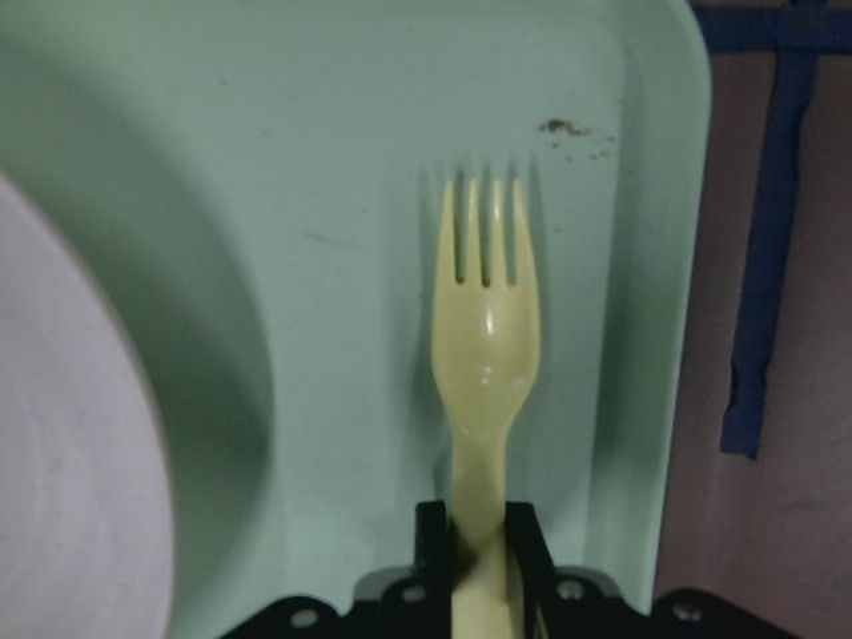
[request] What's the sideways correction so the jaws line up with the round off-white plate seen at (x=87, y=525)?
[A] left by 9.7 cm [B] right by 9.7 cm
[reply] A
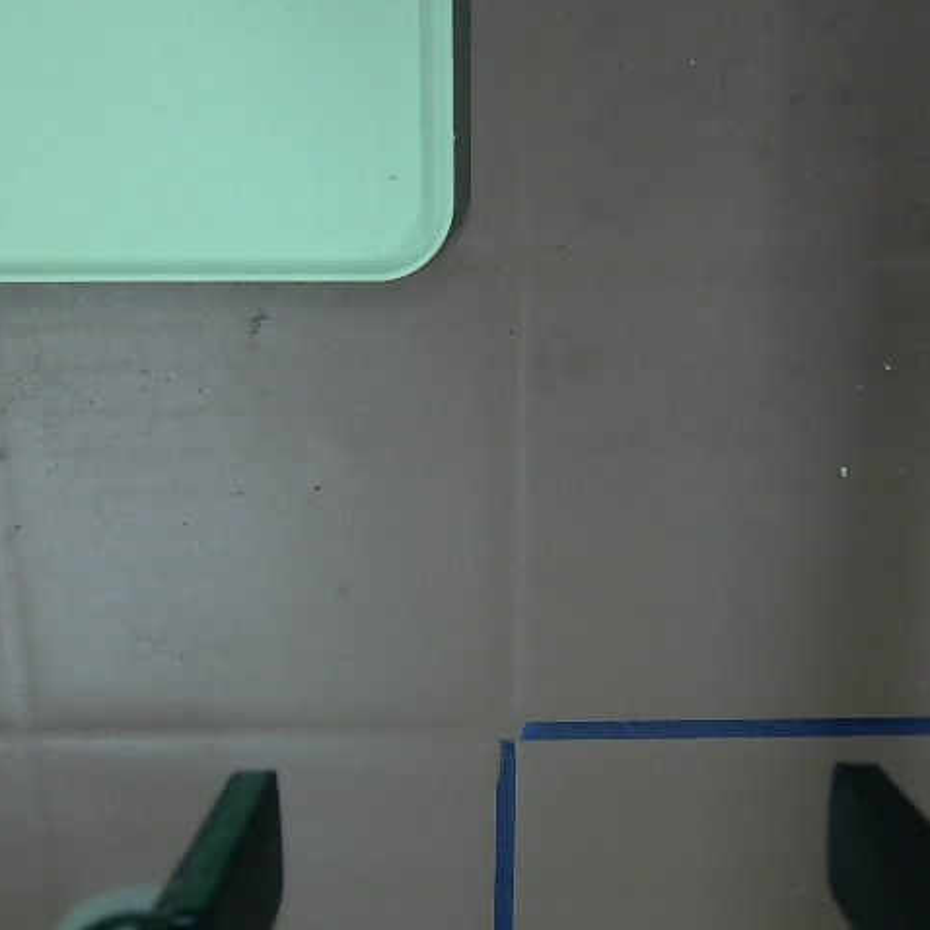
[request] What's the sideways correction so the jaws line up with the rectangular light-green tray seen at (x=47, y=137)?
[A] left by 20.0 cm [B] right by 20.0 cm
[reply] A
